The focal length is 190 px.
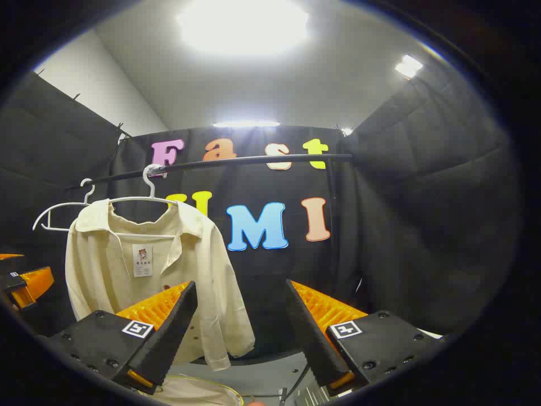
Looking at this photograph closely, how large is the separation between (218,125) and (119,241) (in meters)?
1.273

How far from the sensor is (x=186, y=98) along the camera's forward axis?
1.978 m

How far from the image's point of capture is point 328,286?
2.968 feet

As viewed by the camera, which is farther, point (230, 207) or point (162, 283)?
point (230, 207)

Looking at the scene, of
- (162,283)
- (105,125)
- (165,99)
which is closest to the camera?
(162,283)

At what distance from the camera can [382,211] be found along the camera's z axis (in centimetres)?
80.5

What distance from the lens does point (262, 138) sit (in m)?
1.203

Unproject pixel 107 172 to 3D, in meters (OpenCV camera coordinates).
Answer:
(-1.161, -0.271, 0.900)

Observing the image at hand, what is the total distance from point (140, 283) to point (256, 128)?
4.198 ft

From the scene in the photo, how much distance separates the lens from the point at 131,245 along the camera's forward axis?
29.2cm

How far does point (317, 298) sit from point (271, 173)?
1029 mm

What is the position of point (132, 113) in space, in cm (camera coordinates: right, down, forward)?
(-180.7, -143.8, 164.2)

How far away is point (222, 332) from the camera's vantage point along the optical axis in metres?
0.388

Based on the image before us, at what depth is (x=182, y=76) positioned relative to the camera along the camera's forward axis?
1556 millimetres

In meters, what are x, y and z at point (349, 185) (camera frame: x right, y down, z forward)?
(0.501, -0.126, 1.059)

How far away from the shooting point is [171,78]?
4.996 ft

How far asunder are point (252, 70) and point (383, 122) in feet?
6.002

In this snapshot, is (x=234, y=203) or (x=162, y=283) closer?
(x=162, y=283)

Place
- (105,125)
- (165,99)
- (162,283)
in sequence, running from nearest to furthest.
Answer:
(162,283) < (105,125) < (165,99)

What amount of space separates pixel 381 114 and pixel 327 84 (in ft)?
5.631

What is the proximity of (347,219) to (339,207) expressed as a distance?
97mm

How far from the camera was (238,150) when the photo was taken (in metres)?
1.146

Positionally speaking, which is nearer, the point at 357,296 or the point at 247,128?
the point at 357,296
